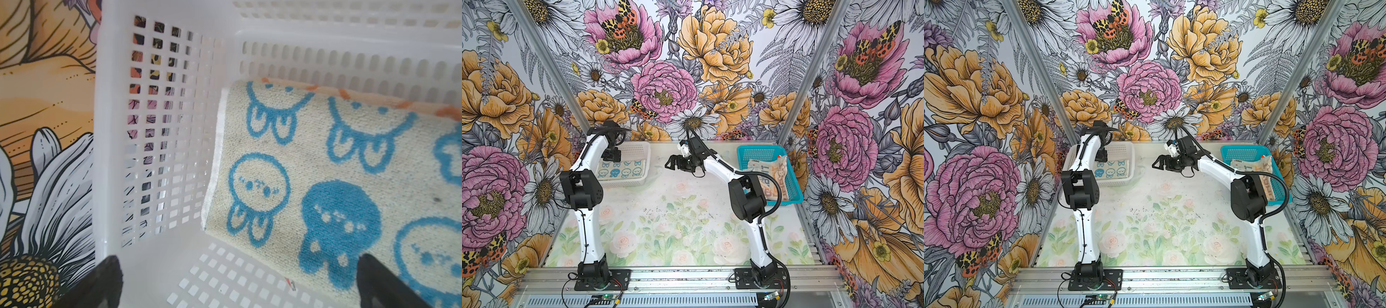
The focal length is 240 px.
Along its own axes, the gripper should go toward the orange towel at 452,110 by 13cm to the right and 3cm up.
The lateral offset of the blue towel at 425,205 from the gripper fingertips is 11cm to the right.
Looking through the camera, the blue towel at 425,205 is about 14cm away.
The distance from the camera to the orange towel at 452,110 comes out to 15cm.
